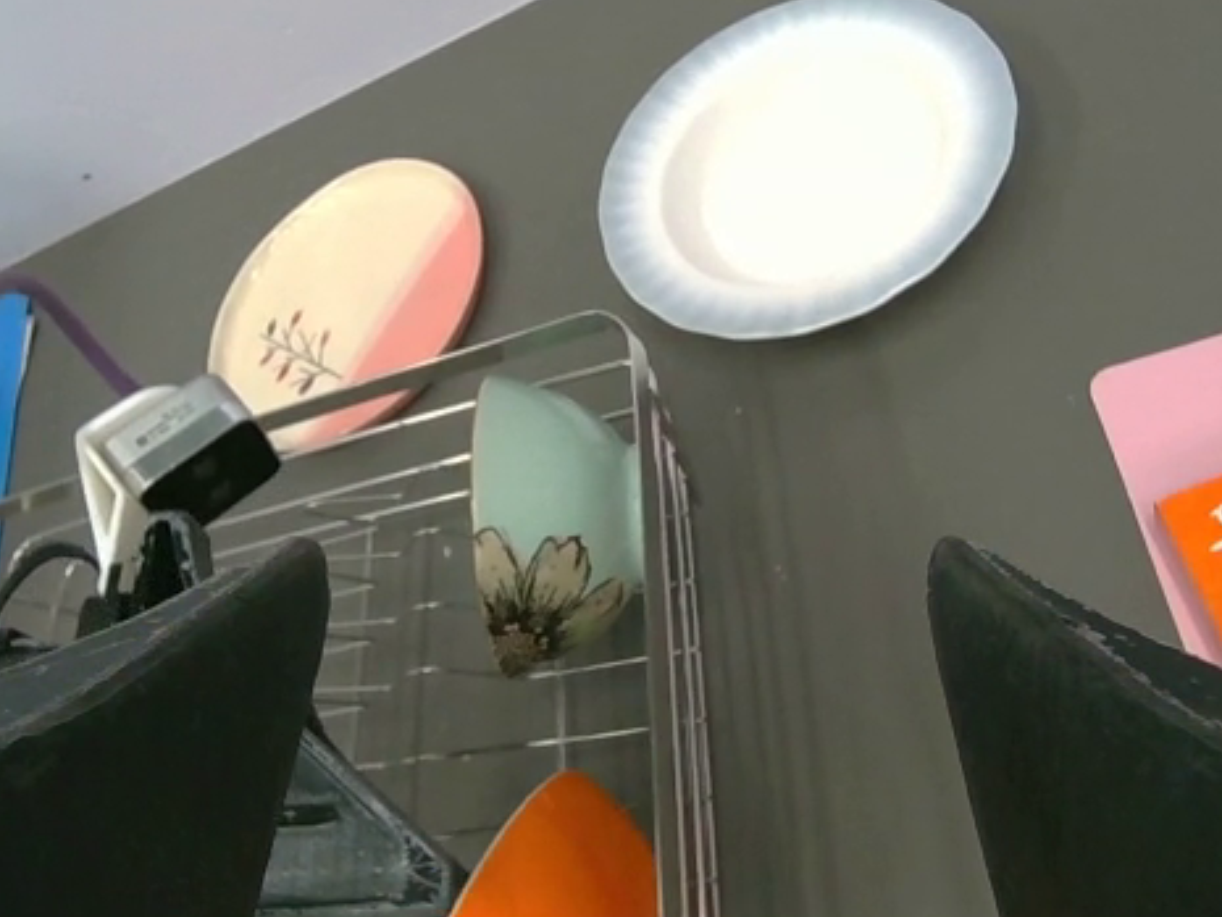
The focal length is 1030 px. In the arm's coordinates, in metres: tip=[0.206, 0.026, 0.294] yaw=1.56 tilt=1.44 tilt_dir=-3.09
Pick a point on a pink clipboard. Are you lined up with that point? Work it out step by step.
Pink clipboard: pixel (1197, 411)
Where the gripper would land if it went straight down: (971, 846)
Offset right in the image ≈ 0.112 m
Offset up in the image ≈ 0.151 m
Image right, in the arm's axes = (cos(yaw), sin(yaw)) = (cos(1.56), sin(1.56)) = (0.011, 1.000)
Image up, in the arm's axes = (-sin(yaw), cos(yaw)) = (-1.000, 0.011)
Move = offset right × image right + offset up × image up = 0.112 × (0.011, 1.000) + 0.151 × (-1.000, 0.011) = (-0.150, 0.114) m
Goal = tip + move = (0.206, 0.026) + (-0.150, 0.114) = (0.056, 0.140) m
Length of the move = √((-0.150)² + 0.114²) = 0.188 m
Lined up (within 0.02 m)? 0.188 ≥ 0.02, so no
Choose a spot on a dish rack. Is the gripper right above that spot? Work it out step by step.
Dish rack: pixel (455, 739)
Where the gripper would land if it went straight down: (971, 846)
Offset right in the image ≈ -0.226 m
Offset up in the image ≈ 0.062 m
Image right, in the arm's axes = (cos(yaw), sin(yaw)) = (cos(1.56), sin(1.56)) = (0.011, 1.000)
Image up, in the arm's axes = (-sin(yaw), cos(yaw)) = (-1.000, 0.011)
Move = offset right × image right + offset up × image up = -0.226 × (0.011, 1.000) + 0.062 × (-1.000, 0.011) = (-0.064, -0.225) m
Goal = tip + move = (0.206, 0.026) + (-0.064, -0.225) = (0.142, -0.199) m
Length of the move = √((-0.064)² + (-0.225)²) = 0.234 m
Lined up (within 0.02 m)? 0.234 ≥ 0.02, so no
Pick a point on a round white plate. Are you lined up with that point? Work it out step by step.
Round white plate: pixel (805, 166)
Where the gripper would land if it went straight down: (971, 846)
Offset right in the image ≈ -0.026 m
Offset up in the image ≈ 0.319 m
Image right, in the arm's axes = (cos(yaw), sin(yaw)) = (cos(1.56), sin(1.56)) = (0.011, 1.000)
Image up, in the arm's axes = (-sin(yaw), cos(yaw)) = (-1.000, 0.011)
Move = offset right × image right + offset up × image up = -0.026 × (0.011, 1.000) + 0.319 × (-1.000, 0.011) = (-0.319, -0.022) m
Goal = tip + move = (0.206, 0.026) + (-0.319, -0.022) = (-0.113, 0.004) m
Length of the move = √((-0.319)² + (-0.022)²) = 0.320 m
Lined up (within 0.02 m)? 0.320 ≥ 0.02, so no
